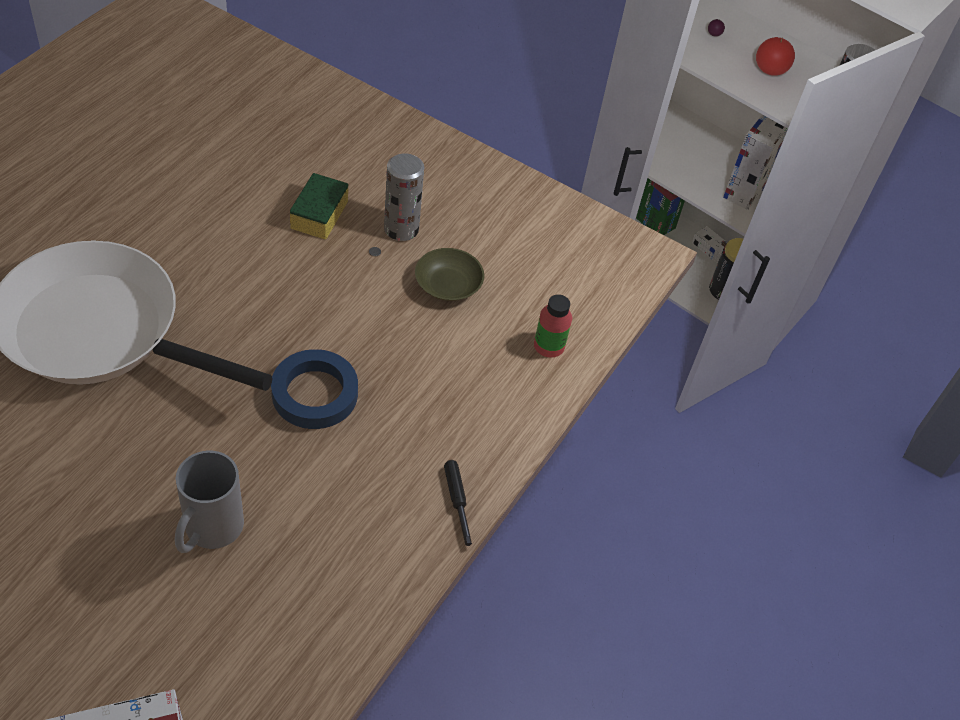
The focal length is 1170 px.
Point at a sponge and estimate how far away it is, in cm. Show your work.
Location: (319, 206)
Edge pixels: (300, 194), (338, 216)
Size in the image = √((338 - 300)² + (216 - 194)²) = 44 px
Physical size ≈ 6.7 cm
Distance = focal length · physical size / size in the image = 1170 · 6.7 / 44 = 178.2 cm
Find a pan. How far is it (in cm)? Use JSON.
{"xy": [96, 316], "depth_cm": 159.8}
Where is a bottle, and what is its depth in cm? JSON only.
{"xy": [553, 327], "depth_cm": 158.9}
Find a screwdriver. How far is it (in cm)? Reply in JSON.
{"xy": [457, 496], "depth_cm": 146.5}
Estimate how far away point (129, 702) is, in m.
1.124
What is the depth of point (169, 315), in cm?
156.9
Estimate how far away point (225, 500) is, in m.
1.335
